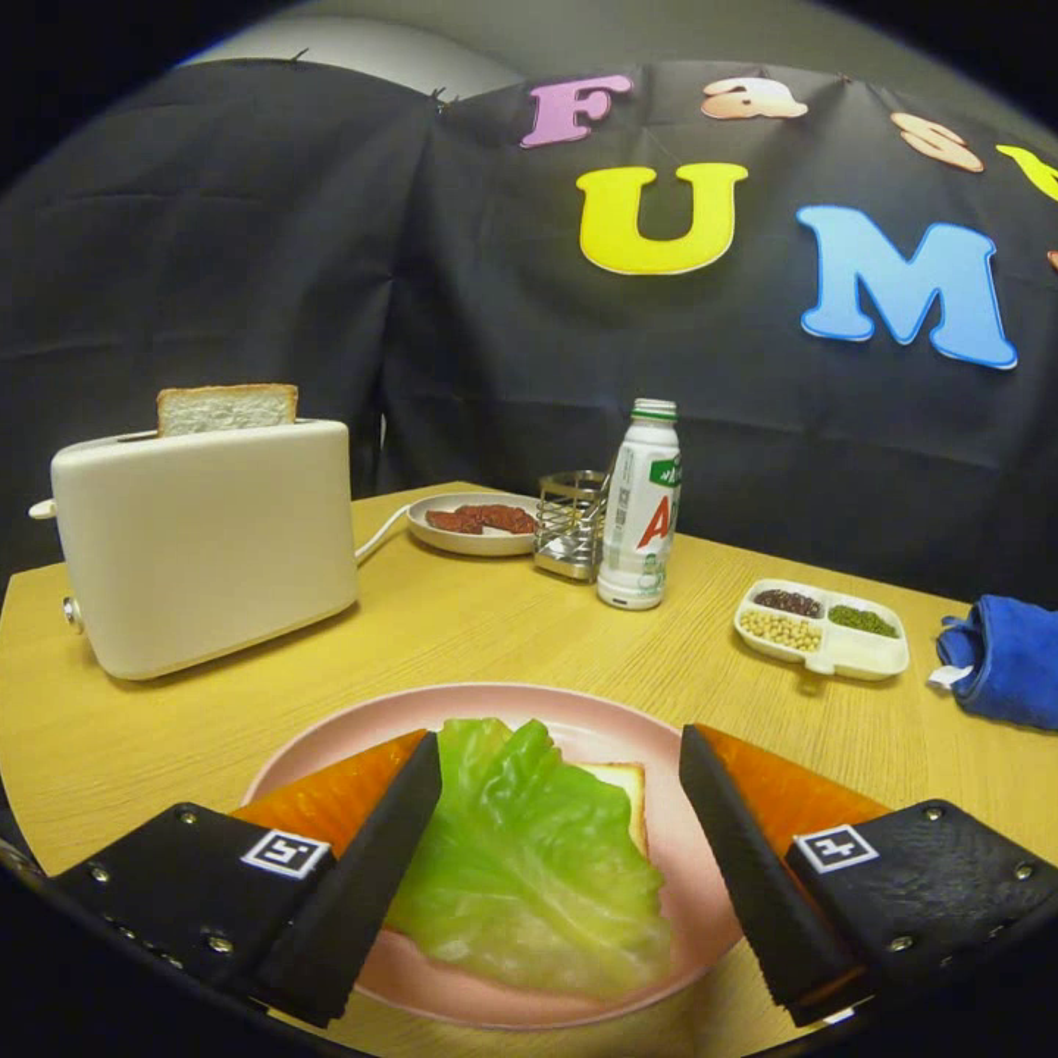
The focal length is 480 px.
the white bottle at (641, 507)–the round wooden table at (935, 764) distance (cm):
32.3
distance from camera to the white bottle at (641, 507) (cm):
39.7
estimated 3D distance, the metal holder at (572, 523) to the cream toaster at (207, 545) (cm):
33.0
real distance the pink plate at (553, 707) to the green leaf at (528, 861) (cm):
11.9
